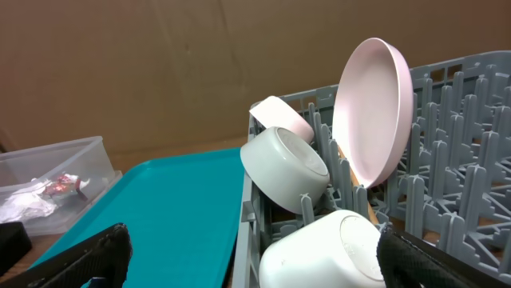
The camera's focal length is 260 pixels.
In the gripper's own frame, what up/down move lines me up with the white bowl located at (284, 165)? 6.3 cm down.
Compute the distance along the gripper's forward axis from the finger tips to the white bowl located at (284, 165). 16.6 cm.
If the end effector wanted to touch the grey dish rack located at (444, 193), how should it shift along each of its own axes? 23.1 cm to the right, then 11.4 cm down, then 18.8 cm forward.
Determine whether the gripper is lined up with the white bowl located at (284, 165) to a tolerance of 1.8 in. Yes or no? No.
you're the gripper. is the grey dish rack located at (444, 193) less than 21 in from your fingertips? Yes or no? Yes.
